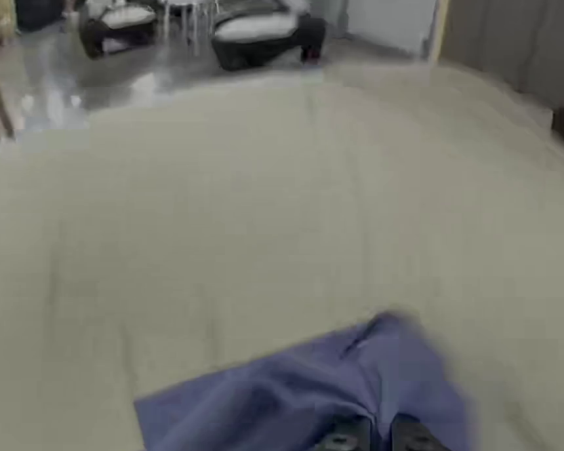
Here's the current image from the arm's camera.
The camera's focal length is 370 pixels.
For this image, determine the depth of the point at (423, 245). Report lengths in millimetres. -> 361
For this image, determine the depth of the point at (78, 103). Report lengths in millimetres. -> 2120
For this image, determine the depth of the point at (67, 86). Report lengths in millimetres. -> 2437
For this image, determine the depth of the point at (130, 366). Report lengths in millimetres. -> 270
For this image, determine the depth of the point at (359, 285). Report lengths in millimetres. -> 324
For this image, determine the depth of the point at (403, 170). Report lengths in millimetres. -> 477
